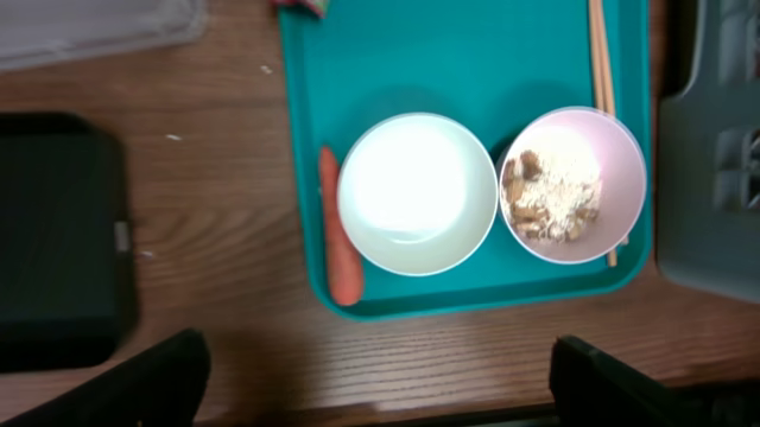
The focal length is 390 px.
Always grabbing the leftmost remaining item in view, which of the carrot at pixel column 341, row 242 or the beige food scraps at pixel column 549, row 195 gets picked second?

The beige food scraps

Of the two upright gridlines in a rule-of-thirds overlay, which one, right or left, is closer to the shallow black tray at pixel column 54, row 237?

Left

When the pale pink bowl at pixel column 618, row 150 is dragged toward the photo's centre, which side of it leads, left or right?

Left

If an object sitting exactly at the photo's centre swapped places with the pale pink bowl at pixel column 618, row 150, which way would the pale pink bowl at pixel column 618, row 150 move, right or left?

Left

